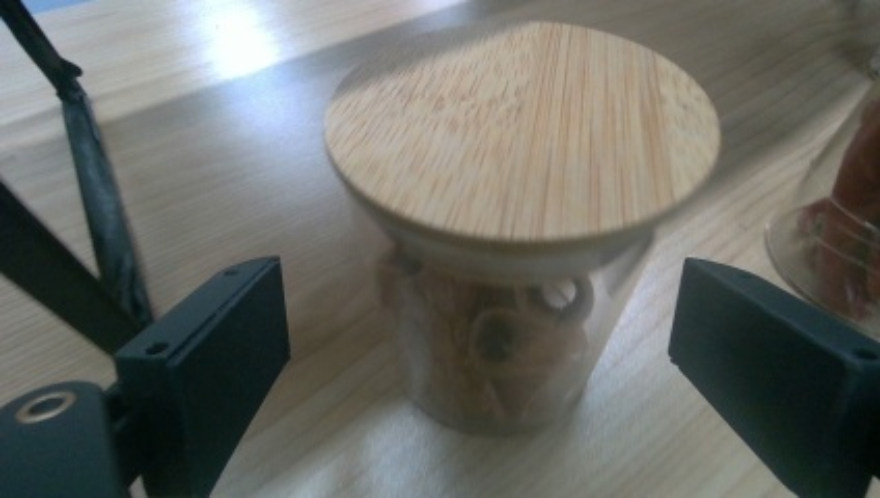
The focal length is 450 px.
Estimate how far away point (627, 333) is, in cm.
14.5
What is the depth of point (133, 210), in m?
0.193
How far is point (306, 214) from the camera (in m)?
0.187
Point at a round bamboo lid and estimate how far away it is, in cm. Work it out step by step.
Location: (524, 131)
Opposite edges: (326, 132), (719, 132)
Apparent size = 719 - 326 = 393 px
Actual size ≈ 6.3 cm
Depth = focal length * actual size / apparent size = 450 * 6.3 / 393 = 7.2 cm
